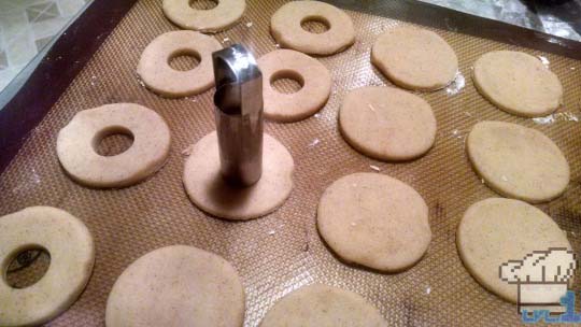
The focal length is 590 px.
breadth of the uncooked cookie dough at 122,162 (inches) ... 2.6
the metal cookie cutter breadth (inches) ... 0.9
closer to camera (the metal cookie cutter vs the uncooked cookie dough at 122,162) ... metal cookie cutter
